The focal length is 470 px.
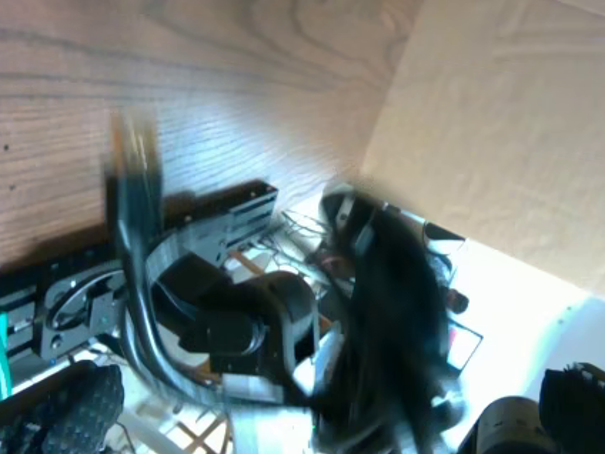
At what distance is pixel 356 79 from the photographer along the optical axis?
66.8 cm

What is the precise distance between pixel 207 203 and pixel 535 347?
436.2 cm

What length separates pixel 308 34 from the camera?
0.493 m

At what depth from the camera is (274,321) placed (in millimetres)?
318

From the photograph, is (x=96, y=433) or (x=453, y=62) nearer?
(x=96, y=433)

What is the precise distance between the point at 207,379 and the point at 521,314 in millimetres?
4312

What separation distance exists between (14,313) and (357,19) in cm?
48.6

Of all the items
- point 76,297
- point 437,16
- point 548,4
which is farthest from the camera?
point 437,16

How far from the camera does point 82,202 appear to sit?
0.336 metres

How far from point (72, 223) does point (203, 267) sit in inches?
3.80

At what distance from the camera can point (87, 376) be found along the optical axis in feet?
0.300

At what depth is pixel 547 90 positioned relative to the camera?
2.356 ft

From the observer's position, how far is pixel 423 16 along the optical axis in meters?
0.770

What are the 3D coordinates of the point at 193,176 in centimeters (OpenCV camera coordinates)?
(-10.0, -4.7, 43.6)

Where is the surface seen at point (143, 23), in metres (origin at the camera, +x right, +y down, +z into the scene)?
(-0.103, -0.132, 0.307)

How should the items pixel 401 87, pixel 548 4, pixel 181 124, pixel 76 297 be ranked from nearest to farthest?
pixel 76 297 < pixel 181 124 < pixel 548 4 < pixel 401 87

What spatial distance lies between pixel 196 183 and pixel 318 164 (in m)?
0.288

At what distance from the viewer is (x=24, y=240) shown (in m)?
0.311

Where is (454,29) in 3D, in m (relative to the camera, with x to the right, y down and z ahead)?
(0.254, -0.330, 0.753)

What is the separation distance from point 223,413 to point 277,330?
0.076 m

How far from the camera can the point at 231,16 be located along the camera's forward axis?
37.6 cm

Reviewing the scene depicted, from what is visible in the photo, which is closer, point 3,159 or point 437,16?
point 3,159

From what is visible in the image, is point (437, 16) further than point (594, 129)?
Yes
